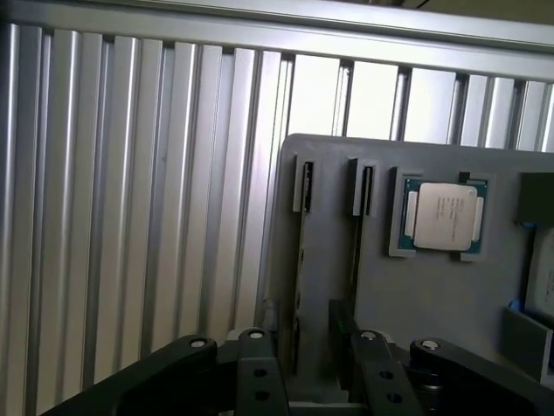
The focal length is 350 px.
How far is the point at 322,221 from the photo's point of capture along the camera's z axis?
0.230m

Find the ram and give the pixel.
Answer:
(301, 277)

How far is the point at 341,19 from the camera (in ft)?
0.745

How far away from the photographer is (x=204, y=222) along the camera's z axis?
23.8 centimetres

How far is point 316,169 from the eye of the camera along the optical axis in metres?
0.204

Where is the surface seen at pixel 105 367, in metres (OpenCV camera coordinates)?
(-0.123, 0.114, 0.242)

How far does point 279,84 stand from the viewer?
0.768 ft

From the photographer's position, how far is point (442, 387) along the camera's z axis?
0.096 meters

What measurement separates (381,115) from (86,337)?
10.20 inches

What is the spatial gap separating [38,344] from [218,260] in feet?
0.469

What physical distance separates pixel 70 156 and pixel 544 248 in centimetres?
31.8

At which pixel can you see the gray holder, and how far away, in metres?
(434,299), 0.234 metres

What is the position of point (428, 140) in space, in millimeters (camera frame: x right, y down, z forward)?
(103, -46, 234)

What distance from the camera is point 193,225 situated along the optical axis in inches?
9.37

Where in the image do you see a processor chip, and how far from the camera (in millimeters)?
(443, 217), 216 millimeters

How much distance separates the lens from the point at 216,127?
0.236 m

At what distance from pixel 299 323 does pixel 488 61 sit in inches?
8.66
